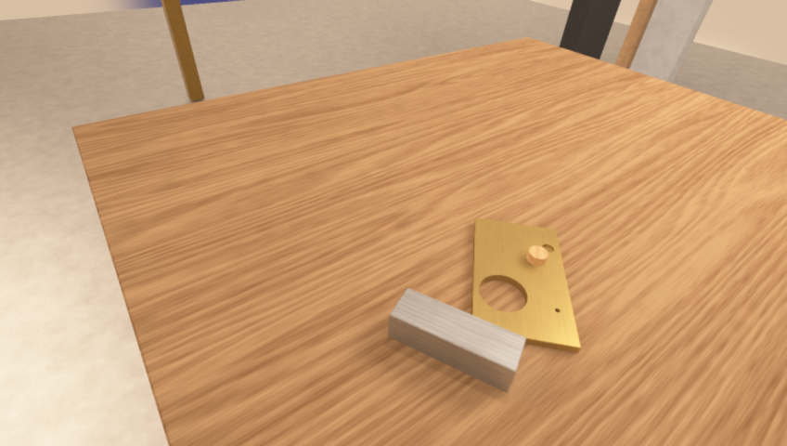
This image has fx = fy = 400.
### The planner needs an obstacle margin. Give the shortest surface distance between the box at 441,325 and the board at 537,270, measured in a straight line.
0.2 inches

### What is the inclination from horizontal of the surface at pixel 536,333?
0°

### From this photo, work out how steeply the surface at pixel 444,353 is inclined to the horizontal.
90°

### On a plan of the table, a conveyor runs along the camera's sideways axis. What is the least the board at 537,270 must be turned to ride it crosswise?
8°

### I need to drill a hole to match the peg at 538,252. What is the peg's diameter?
0.8 inches

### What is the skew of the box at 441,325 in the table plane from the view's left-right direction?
27°

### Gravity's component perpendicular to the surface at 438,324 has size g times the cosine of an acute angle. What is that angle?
0°

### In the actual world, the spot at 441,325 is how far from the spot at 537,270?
5.7 inches

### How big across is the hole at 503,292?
1.8 inches

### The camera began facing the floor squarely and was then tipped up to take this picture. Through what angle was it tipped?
51°

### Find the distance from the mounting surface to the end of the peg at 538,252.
0.4 inches

